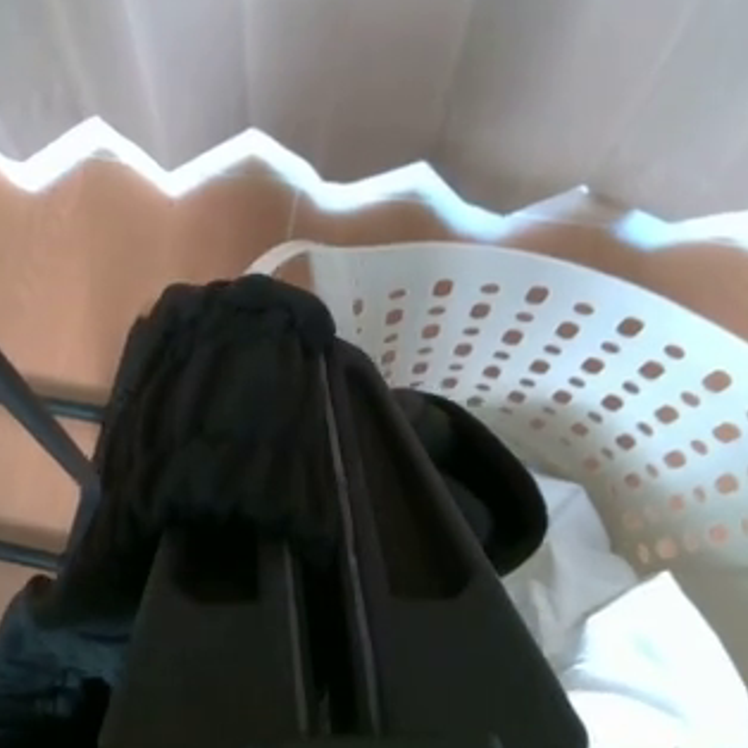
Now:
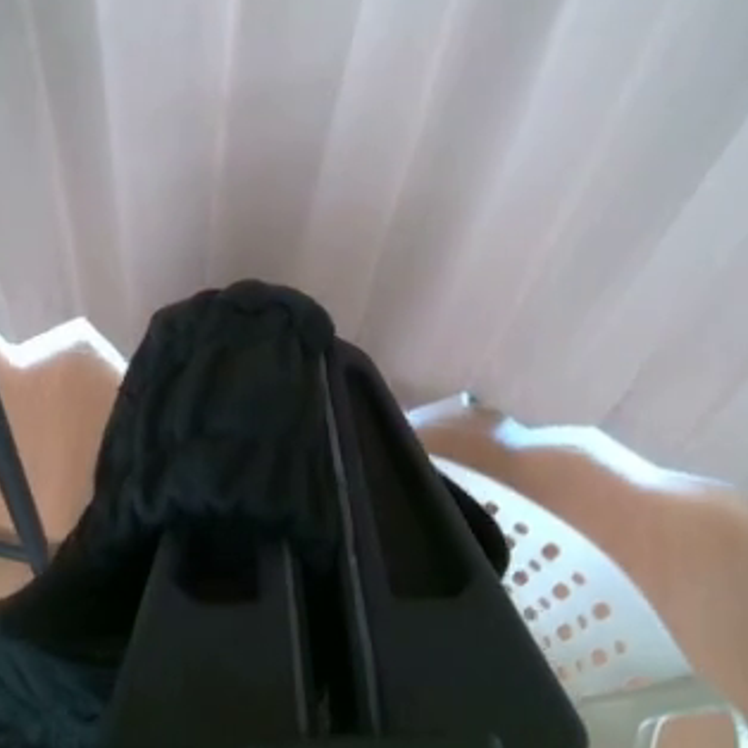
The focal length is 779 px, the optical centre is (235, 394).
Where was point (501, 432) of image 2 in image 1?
[633, 228]
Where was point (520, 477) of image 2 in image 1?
[661, 280]
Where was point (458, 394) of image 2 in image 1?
[575, 187]
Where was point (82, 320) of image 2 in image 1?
[97, 120]
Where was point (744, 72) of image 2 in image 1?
out of view
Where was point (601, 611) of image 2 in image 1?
out of view
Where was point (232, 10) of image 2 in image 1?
out of view
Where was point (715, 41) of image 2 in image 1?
out of view
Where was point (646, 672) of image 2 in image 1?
out of view
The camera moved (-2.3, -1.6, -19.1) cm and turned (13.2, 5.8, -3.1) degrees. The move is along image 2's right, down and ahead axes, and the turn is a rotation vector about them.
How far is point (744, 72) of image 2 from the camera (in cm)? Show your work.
Match in image 1: out of view, so can't triangulate
Depth ≈ 65.2 cm
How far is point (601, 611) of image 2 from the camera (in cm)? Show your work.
Match in image 1: out of view, so can't triangulate
Depth ≈ 74.1 cm
